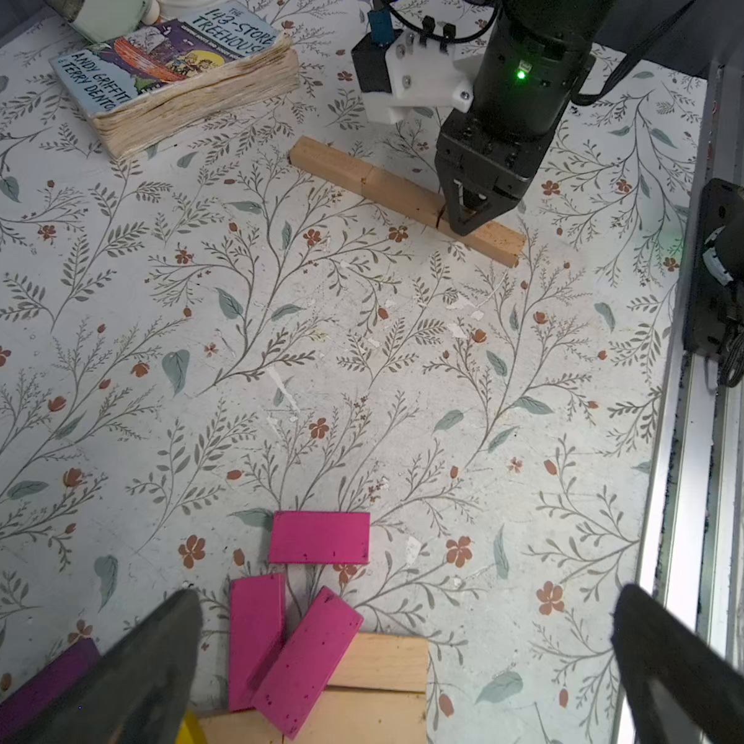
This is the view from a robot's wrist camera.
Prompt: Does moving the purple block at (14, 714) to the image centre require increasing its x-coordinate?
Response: Yes

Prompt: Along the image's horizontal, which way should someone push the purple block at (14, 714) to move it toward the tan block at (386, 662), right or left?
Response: Right

